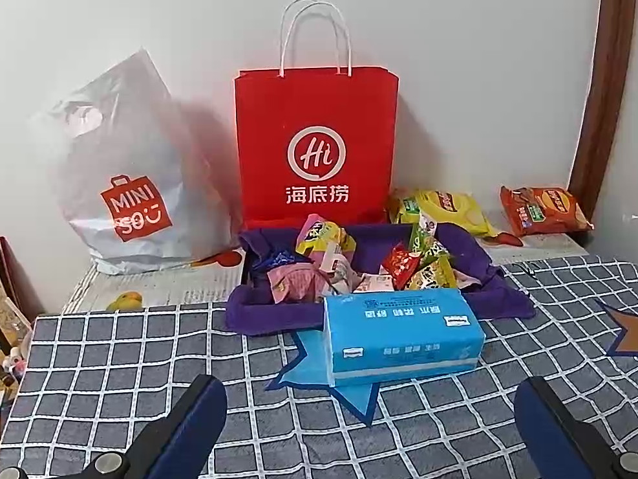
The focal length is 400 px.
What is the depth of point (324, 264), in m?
0.471
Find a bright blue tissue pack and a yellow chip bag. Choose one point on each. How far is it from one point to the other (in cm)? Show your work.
Bright blue tissue pack: at (379, 337), depth ~ 37.1 cm
Yellow chip bag: at (458, 209), depth ~ 68.7 cm
Difference across the image ~ 22.7 cm
Depth difference = 68.7 - 37.1 = 31.6 cm
Distance = sqrt(difference across the image**2 + depth difference**2) = sqrt(22.7**2 + 31.6**2) = 38.9 cm
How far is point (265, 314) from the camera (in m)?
0.427
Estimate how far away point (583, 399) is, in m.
0.365
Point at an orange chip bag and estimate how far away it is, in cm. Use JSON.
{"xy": [533, 209], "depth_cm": 71.8}
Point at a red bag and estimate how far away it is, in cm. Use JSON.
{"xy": [314, 130], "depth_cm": 53.1}
